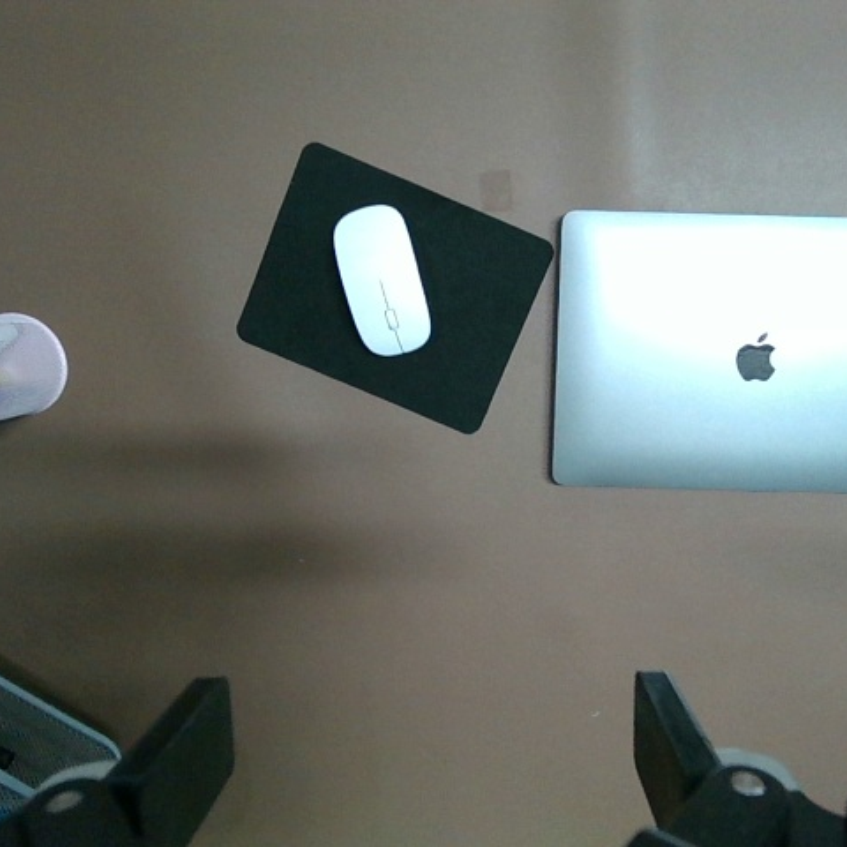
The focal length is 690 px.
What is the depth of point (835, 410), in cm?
52.8
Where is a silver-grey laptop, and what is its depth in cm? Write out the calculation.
Position in the image: (743, 352)
Endpoints: (754, 490), (762, 216)
Size in pixels = sqrt((762 - 754)^2 + (490 - 216)^2) = 274 px
Actual size ≈ 20.9 cm
Distance from the camera = focal length * actual size / size in pixels = 690 * 20.9 / 274 = 52.6 cm
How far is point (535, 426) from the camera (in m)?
0.542
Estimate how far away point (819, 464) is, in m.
0.535
